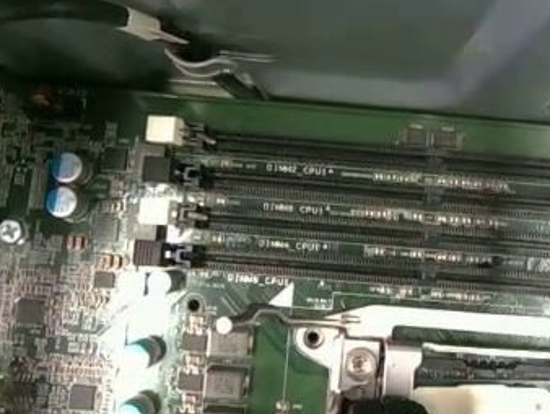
Q: camera distance: pixel (178, 127) less than pixel (498, 62)?
A: no
Q: Distance from camera to pixel (549, 93): does it exceed 20 centimetres?
A: no
Q: What distance is pixel (381, 318) from the camera at in cm? Roughly is fine. Spell it out.
A: seventeen centimetres
Q: Given 30 centimetres, is pixel (217, 175) nearer the camera than that?
A: yes
Q: What's the depth to pixel (103, 305) in cm? Roughly is fine. Spell it out.
A: eighteen centimetres
